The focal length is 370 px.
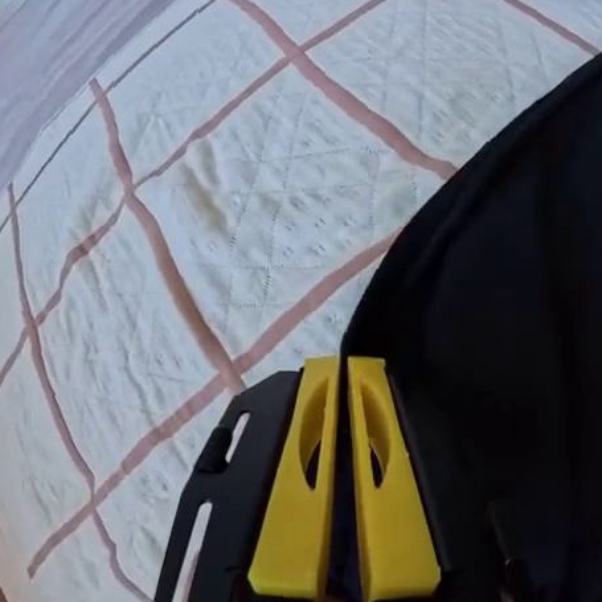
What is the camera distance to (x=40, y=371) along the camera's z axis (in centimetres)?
38.5

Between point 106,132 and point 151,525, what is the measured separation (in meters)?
0.472

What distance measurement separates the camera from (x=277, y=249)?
0.300 meters

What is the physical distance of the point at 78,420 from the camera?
0.344 meters

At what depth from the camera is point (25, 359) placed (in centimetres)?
40.3

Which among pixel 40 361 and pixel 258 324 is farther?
pixel 40 361

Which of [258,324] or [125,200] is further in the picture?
[125,200]

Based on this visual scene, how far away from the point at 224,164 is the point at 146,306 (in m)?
0.152

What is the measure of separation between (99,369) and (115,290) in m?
0.082

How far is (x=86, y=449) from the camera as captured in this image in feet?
1.089

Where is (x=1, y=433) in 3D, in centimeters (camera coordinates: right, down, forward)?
(-42.5, 16.3, 40.1)

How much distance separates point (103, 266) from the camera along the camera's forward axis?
37.5 cm

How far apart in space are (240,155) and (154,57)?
284 millimetres

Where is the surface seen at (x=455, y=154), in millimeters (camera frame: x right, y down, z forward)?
(118, -119, 267)

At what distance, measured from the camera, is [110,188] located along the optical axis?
1.320 ft

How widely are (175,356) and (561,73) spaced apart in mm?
432

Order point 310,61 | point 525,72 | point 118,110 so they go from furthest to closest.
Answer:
point 118,110 > point 310,61 > point 525,72

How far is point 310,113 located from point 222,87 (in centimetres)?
12.4

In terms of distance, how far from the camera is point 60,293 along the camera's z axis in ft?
1.305

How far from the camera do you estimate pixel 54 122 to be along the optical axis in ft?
1.708

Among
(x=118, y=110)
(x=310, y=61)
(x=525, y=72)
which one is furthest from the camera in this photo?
(x=118, y=110)

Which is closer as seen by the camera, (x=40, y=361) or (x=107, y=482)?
(x=107, y=482)

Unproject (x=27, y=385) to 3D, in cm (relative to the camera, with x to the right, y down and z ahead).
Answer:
(-35.1, 9.2, 39.2)
